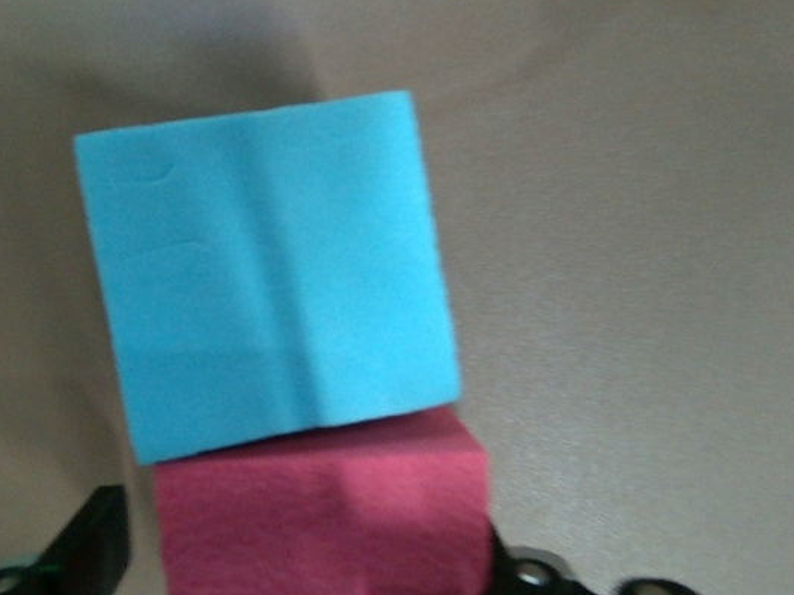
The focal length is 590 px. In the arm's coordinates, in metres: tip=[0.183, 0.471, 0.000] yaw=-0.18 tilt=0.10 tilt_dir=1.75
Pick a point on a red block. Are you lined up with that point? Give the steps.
Red block: at (345, 535)
Going straight down, the gripper lands at: (286, 497)
Offset right in the image: about 0.016 m
Offset up in the image: about 0.016 m (measured parallel to the ground, though from here the point appears below the landing spot)
Image right, in the arm's axes = (cos(yaw), sin(yaw)) = (cos(-0.18), sin(-0.18)) = (0.984, -0.179)
Image up, in the arm's axes = (-sin(yaw), cos(yaw)) = (0.179, 0.984)
Move = offset right * image right + offset up * image up = 0.016 * (0.984, -0.179) + 0.016 * (0.179, 0.984) = (0.019, 0.013) m
Target = tip + move = (0.183, 0.471) + (0.019, 0.013) = (0.202, 0.484) m
Length of the move = sqrt(0.019^2 + 0.013^2) = 0.023 m
Lined up (within 0.02 m)? 0.023 >= 0.02, so no
